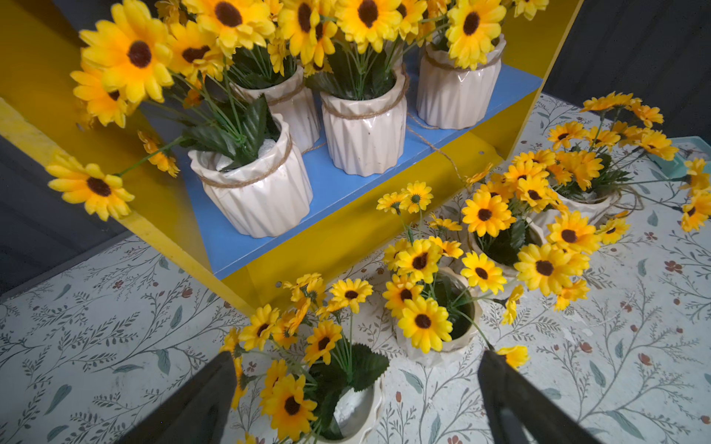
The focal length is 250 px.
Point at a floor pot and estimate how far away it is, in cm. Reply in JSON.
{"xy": [263, 195], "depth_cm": 20.4}
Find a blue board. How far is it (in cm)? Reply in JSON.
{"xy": [233, 248], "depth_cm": 24.4}
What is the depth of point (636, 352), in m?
0.284
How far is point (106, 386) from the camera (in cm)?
31.7
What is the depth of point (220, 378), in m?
0.086
